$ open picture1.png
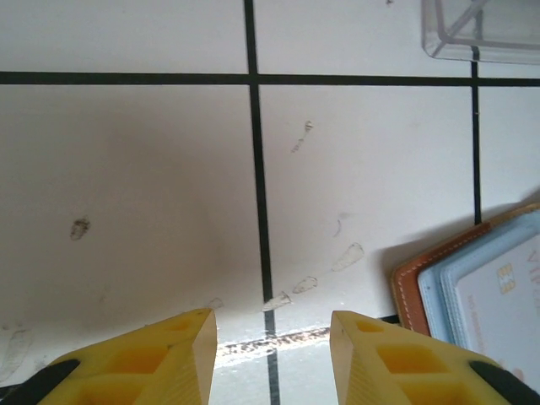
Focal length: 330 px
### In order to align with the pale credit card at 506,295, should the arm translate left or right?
right

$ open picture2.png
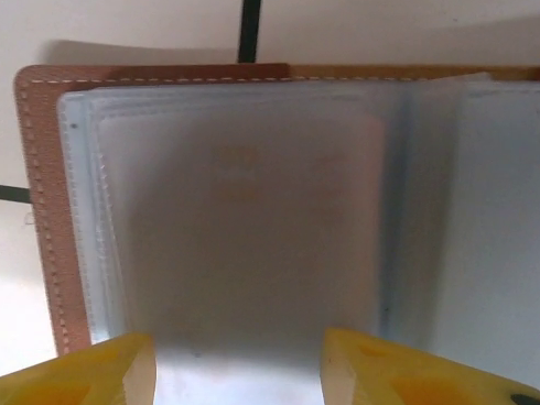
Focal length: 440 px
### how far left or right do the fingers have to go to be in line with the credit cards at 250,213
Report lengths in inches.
0.1 right

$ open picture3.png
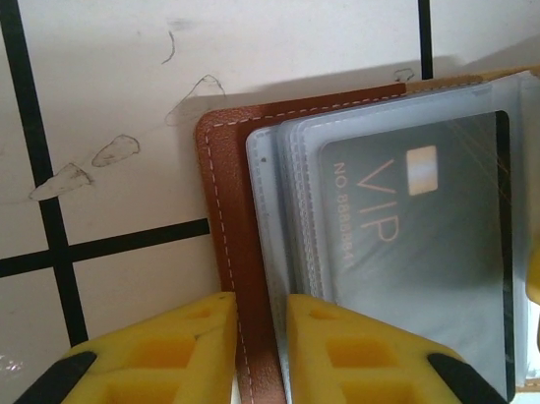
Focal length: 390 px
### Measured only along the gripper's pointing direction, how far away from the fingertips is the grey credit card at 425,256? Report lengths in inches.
0.3

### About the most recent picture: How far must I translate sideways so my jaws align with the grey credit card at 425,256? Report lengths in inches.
1.6 right

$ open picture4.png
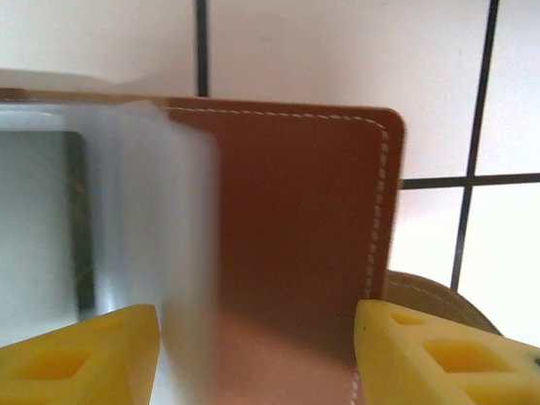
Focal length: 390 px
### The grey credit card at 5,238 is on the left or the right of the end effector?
left

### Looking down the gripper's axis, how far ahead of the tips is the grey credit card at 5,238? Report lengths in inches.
1.0

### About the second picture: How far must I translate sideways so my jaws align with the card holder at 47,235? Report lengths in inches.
1.8 left

